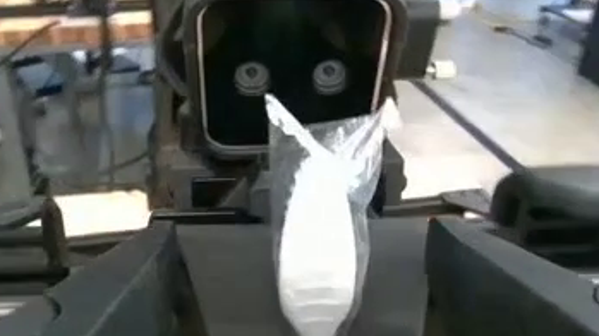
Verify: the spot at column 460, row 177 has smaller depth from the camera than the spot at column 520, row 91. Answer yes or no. yes
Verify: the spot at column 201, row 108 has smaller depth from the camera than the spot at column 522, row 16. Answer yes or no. yes
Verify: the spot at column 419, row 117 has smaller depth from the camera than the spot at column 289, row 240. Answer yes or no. no
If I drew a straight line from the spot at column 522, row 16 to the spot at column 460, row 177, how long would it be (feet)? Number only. 8.7
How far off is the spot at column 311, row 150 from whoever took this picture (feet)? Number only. 0.4
